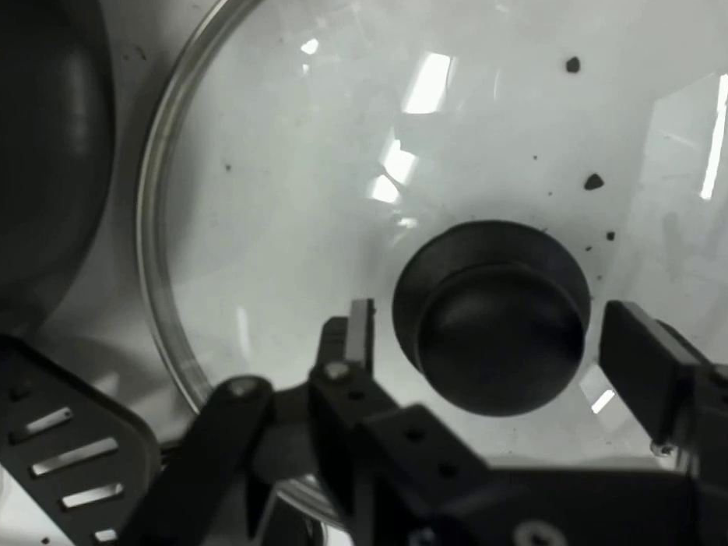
Suppose the image is cut down the middle and the two halves trade places. Would the lid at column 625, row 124 then sit in the right-hand half?
(A) yes
(B) no
(B)
After rotating the image 360 degrees, does the dark knob appear to the left of the lid?
(A) yes
(B) no
(A)
